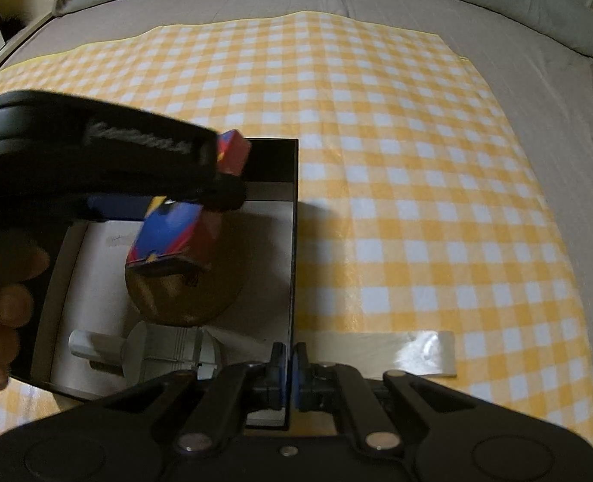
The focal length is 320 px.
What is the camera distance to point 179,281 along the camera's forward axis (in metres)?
0.22

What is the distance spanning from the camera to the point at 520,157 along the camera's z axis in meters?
0.31

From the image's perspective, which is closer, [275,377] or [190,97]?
[275,377]

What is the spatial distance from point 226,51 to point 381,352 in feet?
1.42

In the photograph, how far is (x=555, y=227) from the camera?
0.26 metres

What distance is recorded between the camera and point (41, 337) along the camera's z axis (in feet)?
0.59

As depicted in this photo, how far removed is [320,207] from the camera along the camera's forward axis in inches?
10.25

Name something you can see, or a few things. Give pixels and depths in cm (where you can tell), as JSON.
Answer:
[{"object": "yellow checked cloth", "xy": [392, 187], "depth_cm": 27.3}, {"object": "white gadget", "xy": [143, 350], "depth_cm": 17.8}, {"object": "black box", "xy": [290, 247]}, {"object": "round cork mat", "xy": [194, 299], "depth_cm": 21.0}]

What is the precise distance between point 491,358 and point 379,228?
13.8cm

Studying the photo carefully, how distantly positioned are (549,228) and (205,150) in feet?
1.10

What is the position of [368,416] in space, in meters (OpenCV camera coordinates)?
(0.016, 0.037, 0.060)

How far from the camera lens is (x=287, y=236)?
0.24 m

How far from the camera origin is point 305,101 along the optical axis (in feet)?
1.08

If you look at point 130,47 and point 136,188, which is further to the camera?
point 130,47

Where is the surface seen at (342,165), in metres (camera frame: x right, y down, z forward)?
(0.042, -0.069, 0.284)

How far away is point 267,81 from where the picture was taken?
35.2cm

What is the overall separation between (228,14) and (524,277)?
24.24 inches

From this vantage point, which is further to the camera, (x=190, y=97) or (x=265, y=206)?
(x=190, y=97)
